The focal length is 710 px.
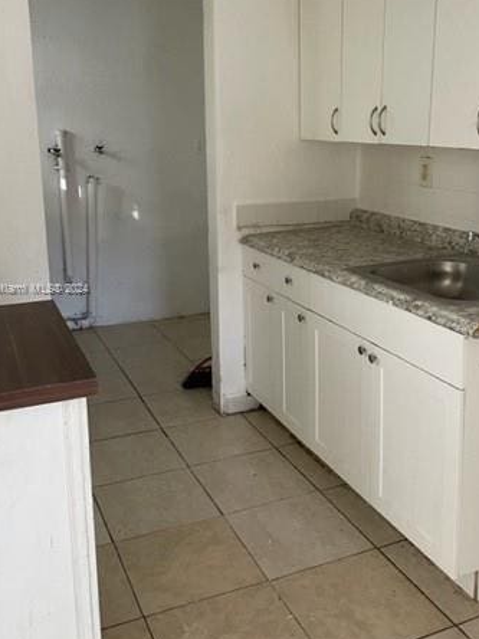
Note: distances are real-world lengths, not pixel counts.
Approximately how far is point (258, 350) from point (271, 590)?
125 centimetres

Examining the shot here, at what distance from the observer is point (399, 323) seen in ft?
6.99

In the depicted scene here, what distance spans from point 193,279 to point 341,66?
236 centimetres

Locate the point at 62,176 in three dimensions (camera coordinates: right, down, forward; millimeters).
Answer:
(-1107, -899, 4473)

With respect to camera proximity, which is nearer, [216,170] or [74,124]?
[216,170]

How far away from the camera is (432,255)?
2698 mm

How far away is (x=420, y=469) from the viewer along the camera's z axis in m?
2.12

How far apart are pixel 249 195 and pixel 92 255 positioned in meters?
1.77

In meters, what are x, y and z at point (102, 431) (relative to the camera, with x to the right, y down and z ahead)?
(-0.62, 0.51, 3.31)

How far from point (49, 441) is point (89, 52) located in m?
3.45

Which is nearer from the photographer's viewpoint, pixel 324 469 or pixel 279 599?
pixel 279 599

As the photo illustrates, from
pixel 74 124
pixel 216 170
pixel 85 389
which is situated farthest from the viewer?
pixel 74 124

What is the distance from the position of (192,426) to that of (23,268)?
107 centimetres

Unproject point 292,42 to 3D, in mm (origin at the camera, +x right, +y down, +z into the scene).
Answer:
(239, -1246, 3144)

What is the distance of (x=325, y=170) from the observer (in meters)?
3.35

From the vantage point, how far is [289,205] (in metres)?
3.31

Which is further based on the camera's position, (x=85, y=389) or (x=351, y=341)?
(x=351, y=341)

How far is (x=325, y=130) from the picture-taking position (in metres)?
3.06

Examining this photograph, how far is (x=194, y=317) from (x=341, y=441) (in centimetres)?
258

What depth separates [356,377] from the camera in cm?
242

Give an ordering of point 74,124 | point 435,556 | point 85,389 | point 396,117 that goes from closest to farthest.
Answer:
point 85,389 → point 435,556 → point 396,117 → point 74,124

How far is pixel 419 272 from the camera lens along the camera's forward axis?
262 cm

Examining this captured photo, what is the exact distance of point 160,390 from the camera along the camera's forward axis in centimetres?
375
